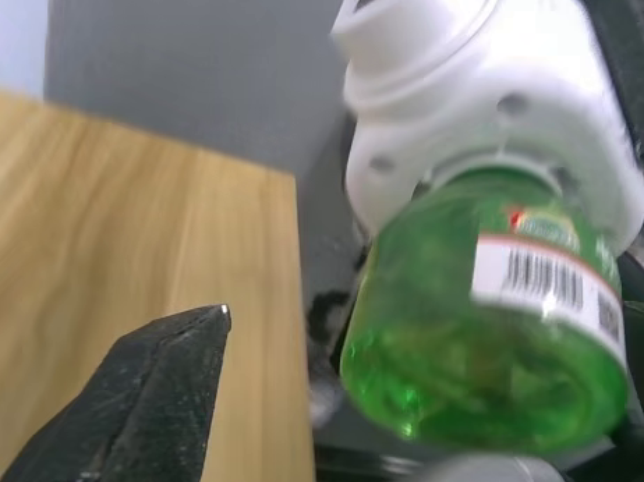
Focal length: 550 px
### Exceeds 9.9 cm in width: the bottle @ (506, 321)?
No.

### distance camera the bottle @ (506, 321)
3.0 in.

